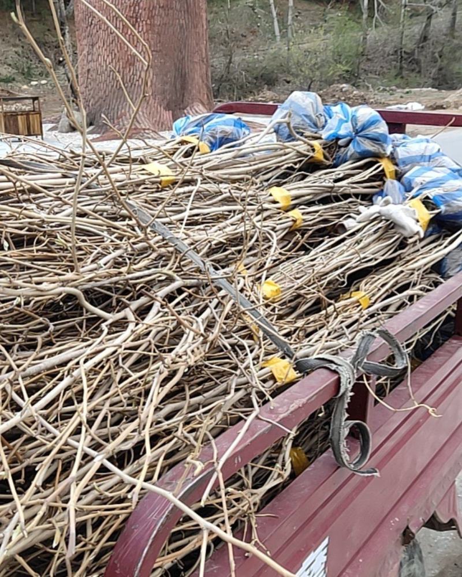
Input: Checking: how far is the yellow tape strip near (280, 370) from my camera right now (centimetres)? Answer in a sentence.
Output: The range from the camera to the yellow tape strip near (280, 370) is 256.2 cm.
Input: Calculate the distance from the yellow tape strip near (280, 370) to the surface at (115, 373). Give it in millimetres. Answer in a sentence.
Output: Going straight from the yellow tape strip near (280, 370) to the surface at (115, 373) covers 461 mm.
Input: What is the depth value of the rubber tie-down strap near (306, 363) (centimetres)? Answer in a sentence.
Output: From the viewpoint of this photo, the rubber tie-down strap near (306, 363) is 255.6 cm away.
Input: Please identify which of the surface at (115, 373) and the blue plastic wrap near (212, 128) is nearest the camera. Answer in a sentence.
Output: Of the two, the surface at (115, 373) and the blue plastic wrap near (212, 128), the one nearest the camera is the surface at (115, 373).
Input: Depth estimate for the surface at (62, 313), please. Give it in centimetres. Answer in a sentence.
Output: Looking through the camera, the surface at (62, 313) is about 260.8 cm away.
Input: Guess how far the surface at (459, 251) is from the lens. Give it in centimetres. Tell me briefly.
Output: The surface at (459, 251) sits 343.4 cm from the camera.
